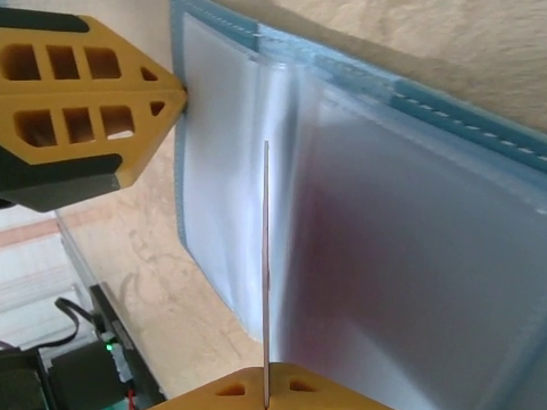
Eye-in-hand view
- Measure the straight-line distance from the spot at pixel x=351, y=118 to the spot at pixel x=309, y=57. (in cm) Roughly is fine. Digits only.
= 2
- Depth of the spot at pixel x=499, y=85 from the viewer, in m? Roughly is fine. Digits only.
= 0.07
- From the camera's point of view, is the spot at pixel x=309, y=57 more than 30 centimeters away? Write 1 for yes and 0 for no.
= 0
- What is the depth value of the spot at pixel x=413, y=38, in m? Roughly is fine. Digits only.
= 0.08
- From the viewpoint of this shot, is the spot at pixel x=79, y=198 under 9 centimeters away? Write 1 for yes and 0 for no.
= 0
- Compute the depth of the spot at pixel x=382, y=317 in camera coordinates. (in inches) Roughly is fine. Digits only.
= 4
